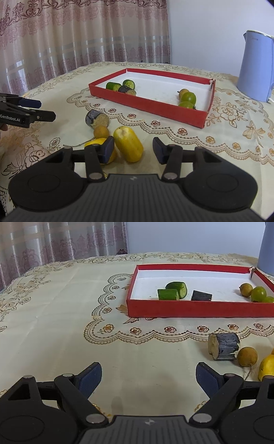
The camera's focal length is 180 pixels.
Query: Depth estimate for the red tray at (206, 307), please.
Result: 27.7 cm
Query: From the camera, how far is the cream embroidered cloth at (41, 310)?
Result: 35.1 cm
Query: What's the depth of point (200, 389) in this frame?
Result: 18.6 cm
